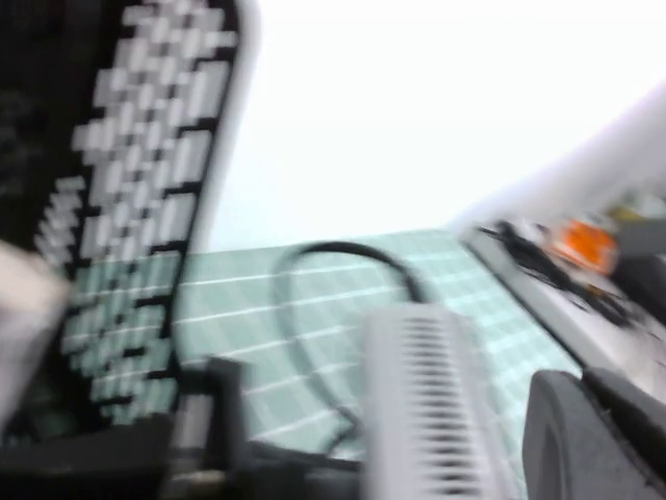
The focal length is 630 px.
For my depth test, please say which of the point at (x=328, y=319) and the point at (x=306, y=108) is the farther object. The point at (x=328, y=319)
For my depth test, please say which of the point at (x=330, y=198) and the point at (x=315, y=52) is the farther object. The point at (x=330, y=198)
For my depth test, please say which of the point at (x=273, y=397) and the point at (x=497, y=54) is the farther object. The point at (x=497, y=54)
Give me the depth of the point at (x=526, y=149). 35.8 in
